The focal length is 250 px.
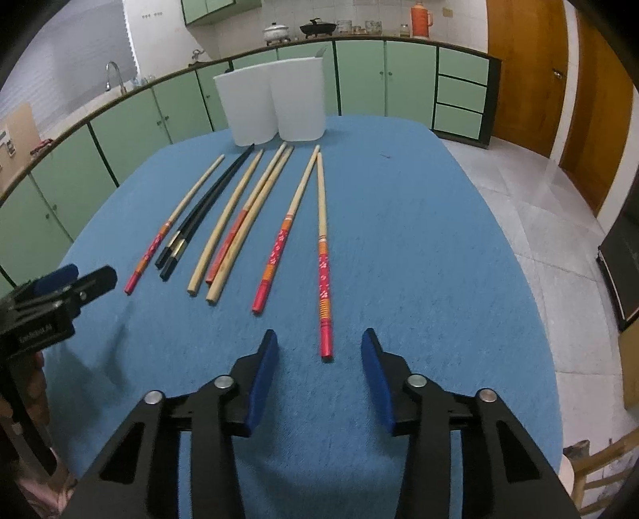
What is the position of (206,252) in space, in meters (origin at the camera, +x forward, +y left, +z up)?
(0.177, 0.088, 0.015)

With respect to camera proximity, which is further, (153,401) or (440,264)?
(440,264)

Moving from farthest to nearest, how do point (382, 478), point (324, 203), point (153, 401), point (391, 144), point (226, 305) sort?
point (391, 144) → point (324, 203) → point (226, 305) → point (382, 478) → point (153, 401)

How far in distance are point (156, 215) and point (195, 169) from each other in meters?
0.109

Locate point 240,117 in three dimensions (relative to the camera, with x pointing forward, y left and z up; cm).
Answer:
(28.4, 11.2, 22.0)

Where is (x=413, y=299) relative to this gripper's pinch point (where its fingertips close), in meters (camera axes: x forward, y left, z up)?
(0.010, -0.055, 0.020)

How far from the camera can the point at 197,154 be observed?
34.3 centimetres

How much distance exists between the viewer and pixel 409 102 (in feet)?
4.536

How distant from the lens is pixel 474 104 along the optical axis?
1171 mm

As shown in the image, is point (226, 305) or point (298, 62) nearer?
point (226, 305)

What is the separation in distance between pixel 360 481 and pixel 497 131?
267.6cm

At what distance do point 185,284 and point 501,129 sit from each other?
2.674 meters

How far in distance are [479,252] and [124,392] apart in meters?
0.275

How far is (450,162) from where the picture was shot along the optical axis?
0.248 meters

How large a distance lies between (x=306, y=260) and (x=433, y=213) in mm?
114

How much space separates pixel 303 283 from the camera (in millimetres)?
156

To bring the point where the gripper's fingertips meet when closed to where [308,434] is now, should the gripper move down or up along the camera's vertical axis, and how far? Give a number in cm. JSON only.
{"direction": "down", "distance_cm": 4.0}

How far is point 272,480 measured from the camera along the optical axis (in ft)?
0.273

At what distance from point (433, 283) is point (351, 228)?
74 mm

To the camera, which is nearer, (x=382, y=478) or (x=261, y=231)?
(x=382, y=478)

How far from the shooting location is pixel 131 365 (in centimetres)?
12.4

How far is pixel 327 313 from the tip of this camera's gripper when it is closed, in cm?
1.5

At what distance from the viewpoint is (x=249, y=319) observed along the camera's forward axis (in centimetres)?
14.2

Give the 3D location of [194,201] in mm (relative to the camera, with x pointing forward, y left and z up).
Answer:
(243, 141, 80)

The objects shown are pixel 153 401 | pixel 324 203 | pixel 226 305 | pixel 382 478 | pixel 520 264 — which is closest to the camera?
pixel 153 401

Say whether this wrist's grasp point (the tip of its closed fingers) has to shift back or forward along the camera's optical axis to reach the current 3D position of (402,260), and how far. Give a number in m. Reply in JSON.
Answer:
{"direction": "forward", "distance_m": 0.030}

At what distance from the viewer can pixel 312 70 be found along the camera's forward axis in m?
0.226
